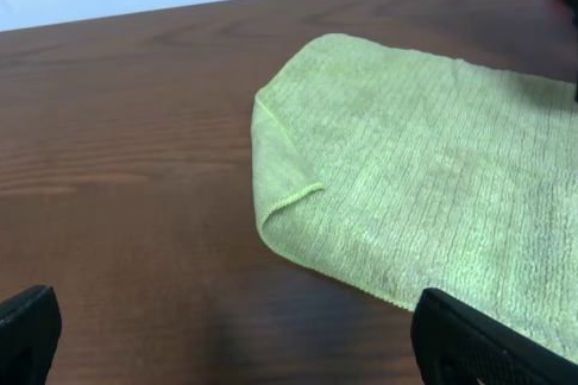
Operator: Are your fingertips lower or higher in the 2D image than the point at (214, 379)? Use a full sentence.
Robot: In the 2D image, the fingertips appear higher than the point at (214, 379).
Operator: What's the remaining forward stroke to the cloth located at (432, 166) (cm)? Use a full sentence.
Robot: Along where the gripper points, the separation between its tips and the cloth located at (432, 166) is 20.4 centimetres.
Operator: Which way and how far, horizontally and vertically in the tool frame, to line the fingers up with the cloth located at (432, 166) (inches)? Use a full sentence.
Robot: The alignment correction needed for the cloth located at (432, 166) in the gripper's frame is 6.2 inches to the right and 2.3 inches down.
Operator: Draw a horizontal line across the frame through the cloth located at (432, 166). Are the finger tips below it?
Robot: Yes.
